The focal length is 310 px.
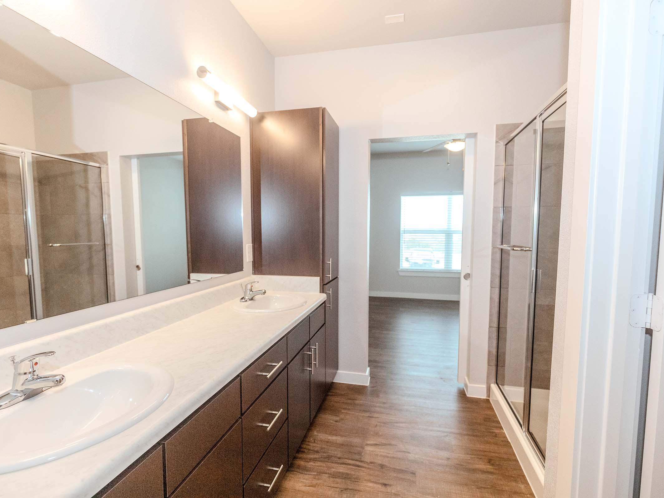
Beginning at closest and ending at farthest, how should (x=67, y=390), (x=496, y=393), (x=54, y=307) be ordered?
(x=67, y=390) → (x=54, y=307) → (x=496, y=393)

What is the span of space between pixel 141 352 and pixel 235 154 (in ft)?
4.59

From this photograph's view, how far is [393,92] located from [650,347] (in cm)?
224

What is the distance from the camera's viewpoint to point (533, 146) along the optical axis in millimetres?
1895

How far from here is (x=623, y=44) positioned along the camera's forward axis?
863 millimetres

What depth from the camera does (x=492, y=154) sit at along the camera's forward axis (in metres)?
2.35

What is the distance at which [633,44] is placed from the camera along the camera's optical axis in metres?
0.85

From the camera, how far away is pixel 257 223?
2.36 meters

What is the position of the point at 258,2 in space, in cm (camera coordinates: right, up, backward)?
(-47, 158, -201)

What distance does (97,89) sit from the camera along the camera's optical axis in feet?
3.89

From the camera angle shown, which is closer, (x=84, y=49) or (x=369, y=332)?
(x=84, y=49)

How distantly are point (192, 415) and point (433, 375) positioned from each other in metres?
2.44

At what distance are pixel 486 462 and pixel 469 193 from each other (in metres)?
1.83

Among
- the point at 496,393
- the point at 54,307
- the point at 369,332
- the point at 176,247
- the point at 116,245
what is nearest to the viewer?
the point at 54,307

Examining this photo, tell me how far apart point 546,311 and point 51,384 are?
222 centimetres

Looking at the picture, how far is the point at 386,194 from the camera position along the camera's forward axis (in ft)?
18.6

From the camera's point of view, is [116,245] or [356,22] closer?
[116,245]

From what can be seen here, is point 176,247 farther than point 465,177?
No

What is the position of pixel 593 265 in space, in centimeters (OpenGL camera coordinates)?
(76, -5, -90)

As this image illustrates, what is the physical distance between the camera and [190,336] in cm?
134

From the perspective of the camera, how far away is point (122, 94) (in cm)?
129

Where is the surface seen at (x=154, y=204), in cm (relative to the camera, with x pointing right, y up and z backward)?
(-84, 21, -148)

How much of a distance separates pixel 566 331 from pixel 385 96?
2.13 meters
